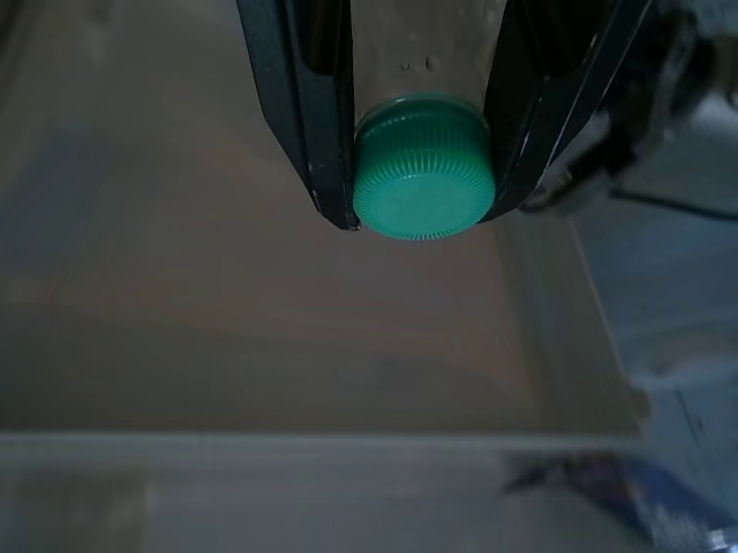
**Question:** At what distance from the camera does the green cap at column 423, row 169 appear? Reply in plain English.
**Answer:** From where the picture was taken, the green cap at column 423, row 169 is about 7.8cm away.

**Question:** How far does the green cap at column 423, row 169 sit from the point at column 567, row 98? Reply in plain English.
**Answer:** Measured in 3D, the distance from the point at column 567, row 98 to the green cap at column 423, row 169 is 2.4cm.

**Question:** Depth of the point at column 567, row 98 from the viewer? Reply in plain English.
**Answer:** The range from the camera to the point at column 567, row 98 is 6.8cm.

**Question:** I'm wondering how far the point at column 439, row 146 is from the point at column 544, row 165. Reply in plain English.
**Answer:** The point at column 439, row 146 lies at a distance from the point at column 544, row 165 of about 1.9cm.

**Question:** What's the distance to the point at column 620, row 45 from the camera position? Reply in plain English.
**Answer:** The camera is separated from the point at column 620, row 45 by 6.3cm.

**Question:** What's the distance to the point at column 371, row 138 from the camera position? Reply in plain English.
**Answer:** The point at column 371, row 138 has a depth from the camera of 8.1cm.

